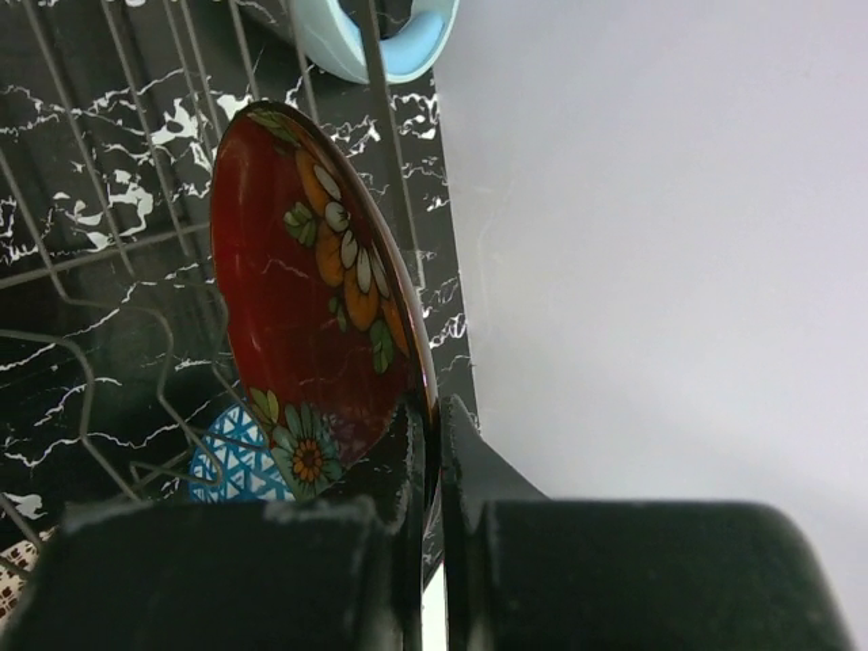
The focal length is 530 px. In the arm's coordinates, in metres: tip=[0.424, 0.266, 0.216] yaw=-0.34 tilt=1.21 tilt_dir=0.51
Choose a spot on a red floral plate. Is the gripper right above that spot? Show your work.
Red floral plate: at (327, 328)
Where the gripper would land: (73, 357)
Error right in the image ≈ 0.014 m
Error up in the image ≈ 0.019 m
Image right, in the arm's axes = (cos(yaw), sin(yaw)) = (cos(-0.34), sin(-0.34)) = (0.943, -0.333)
Image up, in the arm's axes = (-sin(yaw), cos(yaw)) = (0.333, 0.943)
Move = error right · image right + error up · image up = 0.014 · (0.943, -0.333) + 0.019 · (0.333, 0.943) = (0.020, 0.013) m
Target = tip + move = (0.424, 0.266) + (0.020, 0.013) = (0.444, 0.279) m
Distance to move = √(0.020² + 0.013²) = 0.024 m
Lined up (within 0.02 m)? 0.024 ≥ 0.02, so no
